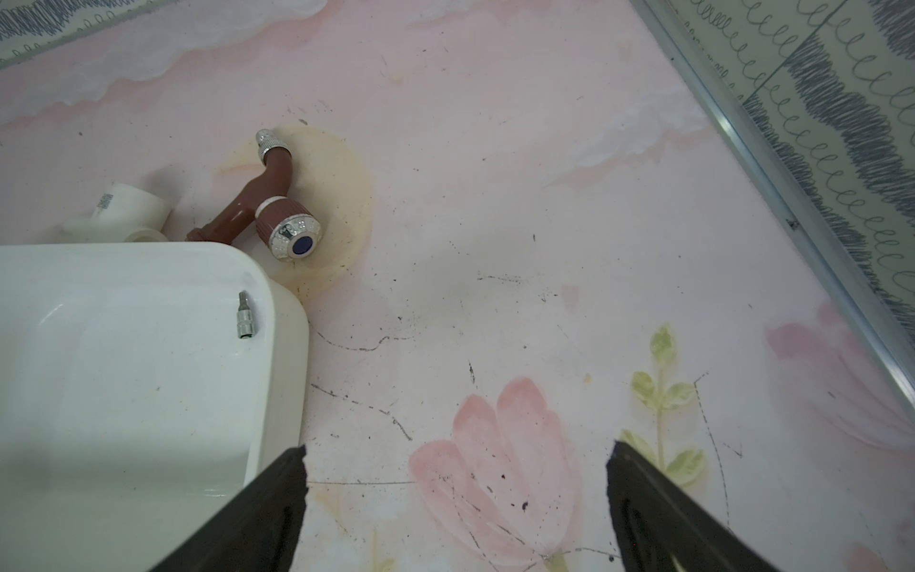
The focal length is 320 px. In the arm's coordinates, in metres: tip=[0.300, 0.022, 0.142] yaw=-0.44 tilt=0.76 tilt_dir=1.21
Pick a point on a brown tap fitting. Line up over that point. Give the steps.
Brown tap fitting: pixel (287, 225)
Going straight down, the gripper lands at: (468, 418)
Error right in the picture ≈ -0.122 m
Error up in the picture ≈ 0.116 m
Picture right, in the arm's axes = (cos(yaw), sin(yaw)) = (cos(-0.44), sin(-0.44)) = (0.905, -0.426)
Picture up, in the arm's axes = (-sin(yaw), cos(yaw)) = (0.426, 0.905)
Move = error right · picture right + error up · picture up = -0.122 · (0.905, -0.426) + 0.116 · (0.426, 0.905) = (-0.061, 0.157) m
Goal = tip + move = (0.300, 0.022) + (-0.061, 0.157) = (0.239, 0.179) m
Length of the move = √((-0.061)² + 0.157²) = 0.168 m
Lined up to begin with (within 0.02 m)? 0.168 ≥ 0.02, so no
